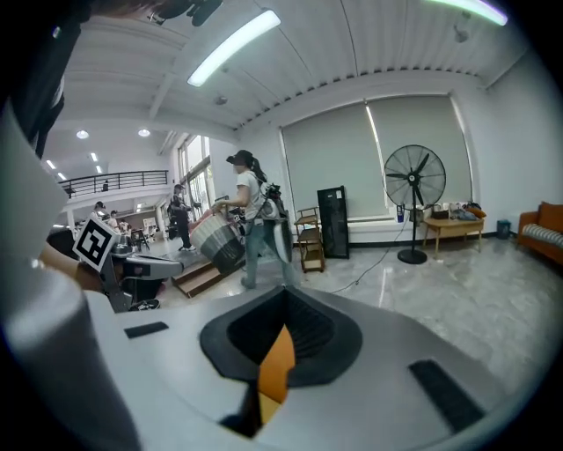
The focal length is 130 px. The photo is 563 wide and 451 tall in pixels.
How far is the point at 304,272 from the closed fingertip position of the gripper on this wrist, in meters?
1.744

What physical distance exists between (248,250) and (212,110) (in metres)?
2.695

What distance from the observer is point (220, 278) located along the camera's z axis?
5.986 feet

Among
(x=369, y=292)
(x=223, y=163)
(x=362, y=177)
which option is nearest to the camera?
(x=369, y=292)

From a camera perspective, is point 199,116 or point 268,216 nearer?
point 268,216

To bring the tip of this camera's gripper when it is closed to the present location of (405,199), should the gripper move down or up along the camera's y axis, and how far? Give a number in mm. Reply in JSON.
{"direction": "up", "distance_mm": 362}

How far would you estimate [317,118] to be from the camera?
2150 mm

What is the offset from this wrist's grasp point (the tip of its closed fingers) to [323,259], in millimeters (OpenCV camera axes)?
(498, 400, 1520)

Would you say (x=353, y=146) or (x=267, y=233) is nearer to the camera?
(x=267, y=233)

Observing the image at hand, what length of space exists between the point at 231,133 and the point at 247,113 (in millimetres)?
708

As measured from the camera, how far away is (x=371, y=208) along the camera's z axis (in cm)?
210.2

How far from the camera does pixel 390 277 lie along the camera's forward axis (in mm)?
1190

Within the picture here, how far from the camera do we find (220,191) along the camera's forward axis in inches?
140.91

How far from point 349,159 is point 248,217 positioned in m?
2.023

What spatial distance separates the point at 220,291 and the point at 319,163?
2.664 meters

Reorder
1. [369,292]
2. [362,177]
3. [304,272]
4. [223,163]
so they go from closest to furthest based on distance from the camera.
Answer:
[369,292] → [304,272] → [362,177] → [223,163]

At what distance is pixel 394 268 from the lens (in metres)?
1.318

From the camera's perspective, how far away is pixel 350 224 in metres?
2.264

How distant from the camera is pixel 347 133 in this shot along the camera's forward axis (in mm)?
1969

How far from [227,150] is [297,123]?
199.2 cm

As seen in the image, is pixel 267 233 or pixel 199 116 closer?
pixel 267 233

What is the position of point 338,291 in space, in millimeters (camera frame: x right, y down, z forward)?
(550, 693, 1230)

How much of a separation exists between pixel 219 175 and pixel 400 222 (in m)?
4.371

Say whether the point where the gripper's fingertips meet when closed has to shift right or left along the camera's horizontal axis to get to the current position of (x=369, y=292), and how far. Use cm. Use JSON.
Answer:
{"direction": "right", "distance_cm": 84.1}

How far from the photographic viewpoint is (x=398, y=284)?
1058mm

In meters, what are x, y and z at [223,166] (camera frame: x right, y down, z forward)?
(-1.730, -1.595, 3.355)

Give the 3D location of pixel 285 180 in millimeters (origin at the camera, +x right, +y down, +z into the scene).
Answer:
(13, -902, 2657)
